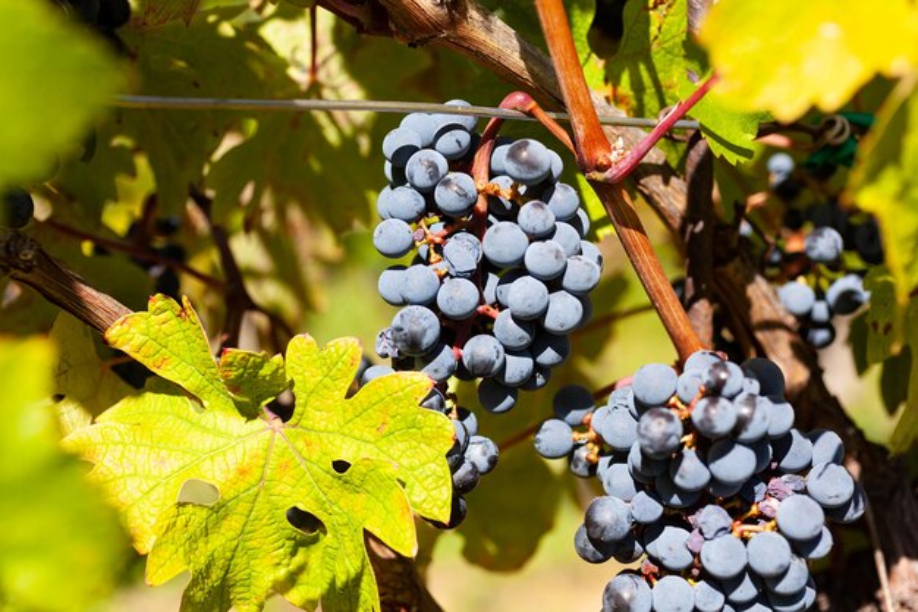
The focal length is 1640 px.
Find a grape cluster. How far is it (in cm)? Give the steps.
Location: (480, 270)
Edges: (459, 520), (465, 103)
Size in the image = sqrt((465 - 459)^2 + (520 - 103)^2) = 417 px
Actual size ≈ 12.5 cm
Distance from the camera = focal length * actual size / size in the image = 1640 * 12.5 / 417 = 49.2 cm
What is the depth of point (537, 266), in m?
0.48
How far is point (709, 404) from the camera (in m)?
0.47
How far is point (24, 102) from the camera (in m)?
0.36
